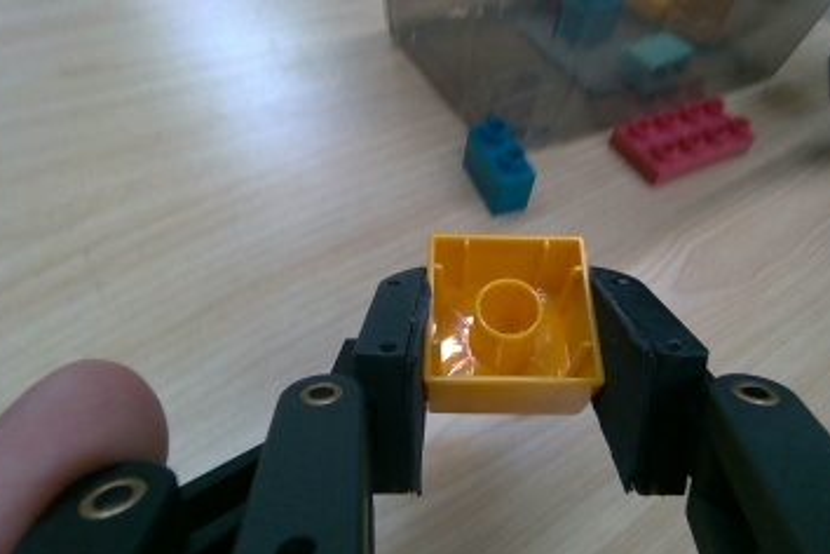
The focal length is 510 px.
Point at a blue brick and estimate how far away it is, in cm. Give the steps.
Pixel: (500, 165)
Edges: (475, 125), (522, 208)
Span in pixels = √((522 - 475)² + (208 - 125)²) = 95 px
Real span ≈ 3.8 cm
Depth = focal length · real span / span in pixels = 510 · 3.8 / 95 = 20.4 cm
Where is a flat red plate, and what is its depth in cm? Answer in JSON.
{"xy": [683, 137], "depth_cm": 22.6}
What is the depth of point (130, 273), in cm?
16.6
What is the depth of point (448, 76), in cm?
21.9
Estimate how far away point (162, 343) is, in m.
0.154
